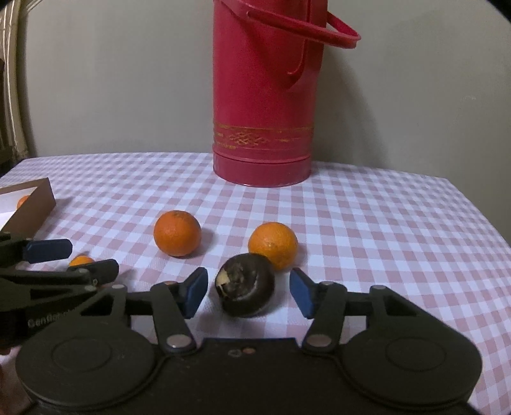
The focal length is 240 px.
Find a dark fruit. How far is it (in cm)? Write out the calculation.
Pixel: (246, 294)
Opposite edges: (218, 294), (275, 275)
Apparent size = √((275 - 218)² + (294 - 275)²) = 60 px
True size ≈ 3.8 cm
Depth = focal length × true size / apparent size = 240 × 3.8 / 60 = 15.2 cm
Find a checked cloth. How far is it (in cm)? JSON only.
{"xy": [367, 223], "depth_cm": 24.7}
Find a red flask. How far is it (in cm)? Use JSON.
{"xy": [262, 96], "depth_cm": 25.4}
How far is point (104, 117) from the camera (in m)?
0.451
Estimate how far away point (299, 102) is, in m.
0.265
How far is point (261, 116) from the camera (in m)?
0.268
